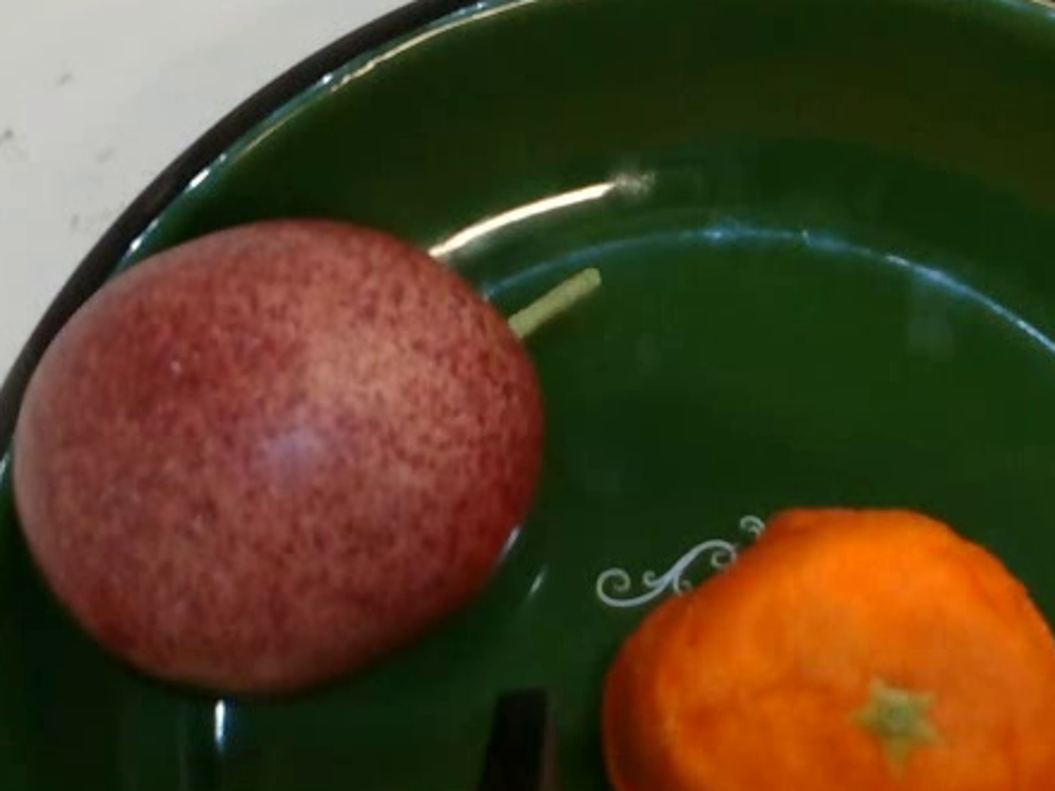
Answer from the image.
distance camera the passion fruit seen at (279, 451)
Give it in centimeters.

16.9 cm

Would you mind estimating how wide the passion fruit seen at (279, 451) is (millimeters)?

66 mm

